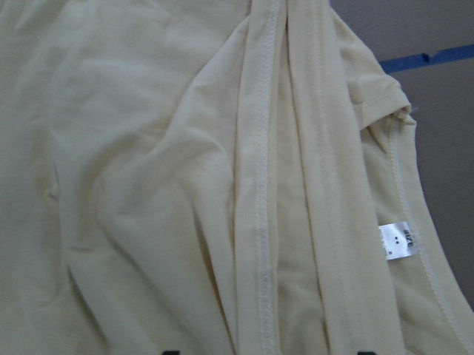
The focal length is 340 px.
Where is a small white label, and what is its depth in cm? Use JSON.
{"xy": [395, 234], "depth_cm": 20.5}
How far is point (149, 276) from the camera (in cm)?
19.3
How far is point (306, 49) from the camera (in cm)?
22.8
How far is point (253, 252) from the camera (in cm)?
18.4
